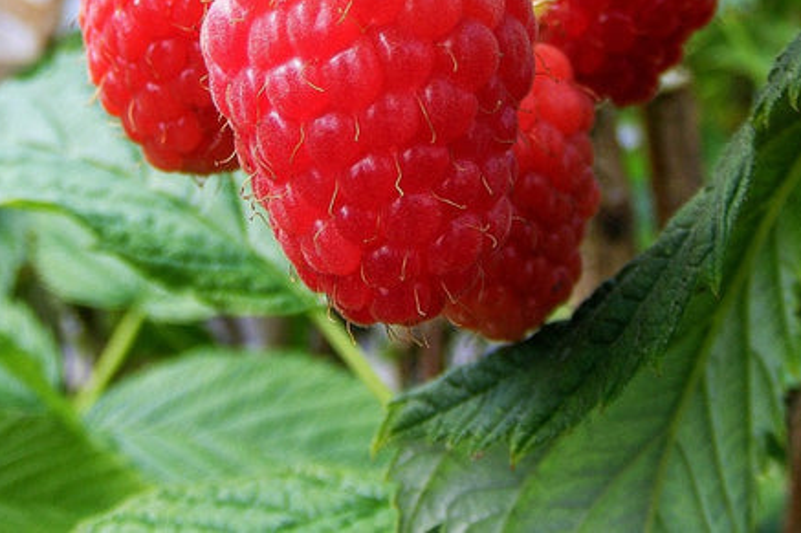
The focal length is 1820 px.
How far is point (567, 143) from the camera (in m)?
0.130
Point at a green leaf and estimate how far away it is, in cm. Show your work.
Location: (237, 416)
Endpoints: (87, 420), (380, 413)
Size in the image = √((380 - 87)² + (420 - 413)²) = 293 px
Actual size ≈ 3.5 cm
Depth = focal length · actual size / size in the image = 1820 · 3.5 / 293 = 21.7 cm
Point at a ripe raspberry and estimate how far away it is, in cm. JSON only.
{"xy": [374, 105], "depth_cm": 11.3}
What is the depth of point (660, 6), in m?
0.135
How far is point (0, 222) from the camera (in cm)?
24.9
